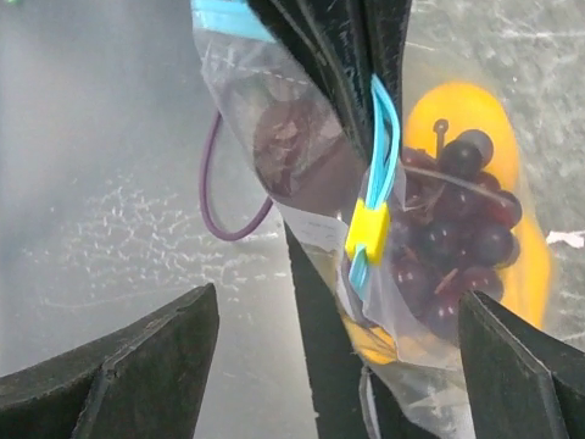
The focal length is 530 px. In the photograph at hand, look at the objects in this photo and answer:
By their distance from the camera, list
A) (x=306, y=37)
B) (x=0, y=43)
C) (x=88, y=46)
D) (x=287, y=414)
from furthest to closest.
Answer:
(x=0, y=43) > (x=88, y=46) > (x=287, y=414) > (x=306, y=37)

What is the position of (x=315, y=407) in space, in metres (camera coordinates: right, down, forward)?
(0.021, 0.165, 0.458)

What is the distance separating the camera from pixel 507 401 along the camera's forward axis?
0.311ft

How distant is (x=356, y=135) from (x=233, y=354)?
0.375 metres

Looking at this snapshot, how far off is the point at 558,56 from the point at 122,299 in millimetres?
484

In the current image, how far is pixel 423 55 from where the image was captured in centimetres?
49.9

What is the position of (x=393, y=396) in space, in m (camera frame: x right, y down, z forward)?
(0.085, 0.150, 0.436)

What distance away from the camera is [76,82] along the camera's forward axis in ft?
2.194

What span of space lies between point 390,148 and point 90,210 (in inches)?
20.47

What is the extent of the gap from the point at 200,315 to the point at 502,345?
0.075 m

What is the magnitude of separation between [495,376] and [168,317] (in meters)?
0.071

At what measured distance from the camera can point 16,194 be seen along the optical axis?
2.188 feet

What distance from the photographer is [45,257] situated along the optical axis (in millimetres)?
625

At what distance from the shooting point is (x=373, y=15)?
0.488 ft

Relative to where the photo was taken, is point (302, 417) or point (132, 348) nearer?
point (132, 348)

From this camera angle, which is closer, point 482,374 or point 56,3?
point 482,374

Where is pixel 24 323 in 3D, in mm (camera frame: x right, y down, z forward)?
(-291, 115, 616)

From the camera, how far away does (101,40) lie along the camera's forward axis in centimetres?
66.7

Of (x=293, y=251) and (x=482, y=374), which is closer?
(x=482, y=374)

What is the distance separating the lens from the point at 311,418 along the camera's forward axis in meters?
0.459

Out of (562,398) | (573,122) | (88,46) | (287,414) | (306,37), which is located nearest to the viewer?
(562,398)

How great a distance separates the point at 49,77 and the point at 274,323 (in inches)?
17.08

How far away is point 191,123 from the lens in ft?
1.917
